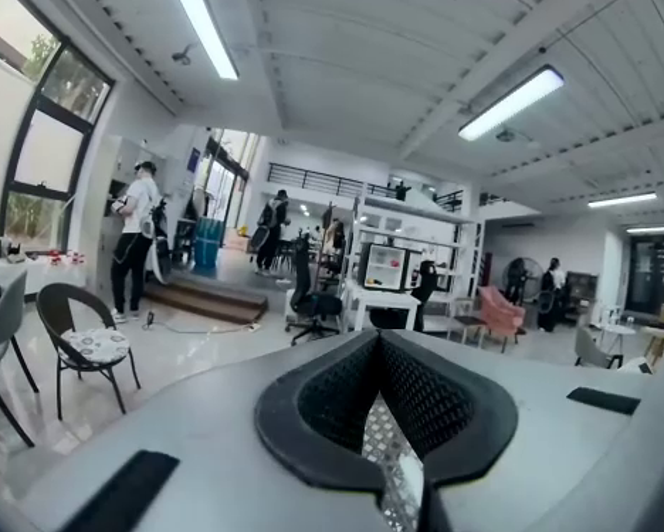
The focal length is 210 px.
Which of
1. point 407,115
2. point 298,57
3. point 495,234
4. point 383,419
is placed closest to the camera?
point 383,419

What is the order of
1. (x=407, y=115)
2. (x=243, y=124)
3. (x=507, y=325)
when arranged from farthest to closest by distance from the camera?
(x=243, y=124) > (x=507, y=325) > (x=407, y=115)

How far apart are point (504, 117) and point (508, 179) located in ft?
7.092

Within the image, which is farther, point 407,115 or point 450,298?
point 450,298

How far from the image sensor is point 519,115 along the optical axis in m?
1.375

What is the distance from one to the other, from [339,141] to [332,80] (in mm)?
1221

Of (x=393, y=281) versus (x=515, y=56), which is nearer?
(x=515, y=56)

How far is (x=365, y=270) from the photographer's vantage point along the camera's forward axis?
219.4 cm

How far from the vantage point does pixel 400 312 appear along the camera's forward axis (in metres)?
2.156

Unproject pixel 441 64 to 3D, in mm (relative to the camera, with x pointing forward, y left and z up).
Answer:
(1174, -882, 1710)

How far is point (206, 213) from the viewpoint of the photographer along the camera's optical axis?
14.420 ft

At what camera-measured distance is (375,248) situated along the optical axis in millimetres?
2158

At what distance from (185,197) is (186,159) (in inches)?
28.81

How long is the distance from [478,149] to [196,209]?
524.9 cm

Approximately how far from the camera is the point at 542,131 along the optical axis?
1.429m

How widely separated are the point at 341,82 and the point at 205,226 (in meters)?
3.323

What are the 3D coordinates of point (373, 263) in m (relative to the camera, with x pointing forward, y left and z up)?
(2.183, -0.427, 0.024)

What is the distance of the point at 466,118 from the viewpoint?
1776 millimetres

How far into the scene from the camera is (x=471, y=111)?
1.624 m

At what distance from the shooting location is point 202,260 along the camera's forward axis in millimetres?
3813

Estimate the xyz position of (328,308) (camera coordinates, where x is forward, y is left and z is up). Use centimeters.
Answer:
(237.7, 4.3, -46.4)

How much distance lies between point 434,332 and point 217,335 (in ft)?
9.206

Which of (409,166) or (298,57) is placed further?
(409,166)
